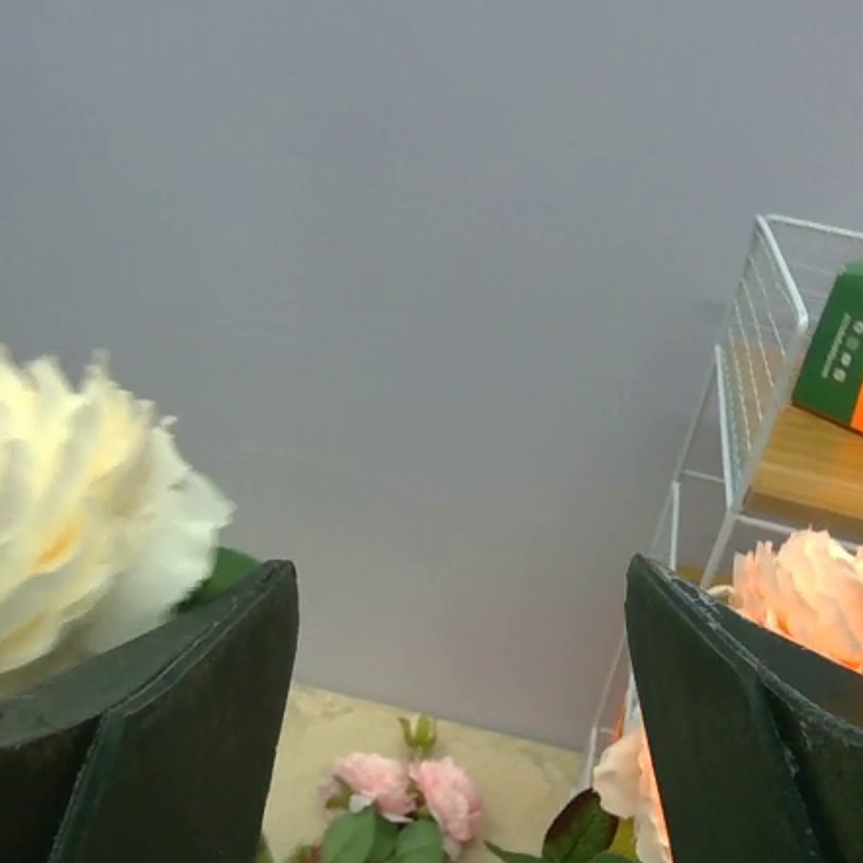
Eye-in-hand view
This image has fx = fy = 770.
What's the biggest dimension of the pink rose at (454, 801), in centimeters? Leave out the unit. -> 6.5
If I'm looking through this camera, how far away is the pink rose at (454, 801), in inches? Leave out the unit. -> 22.6
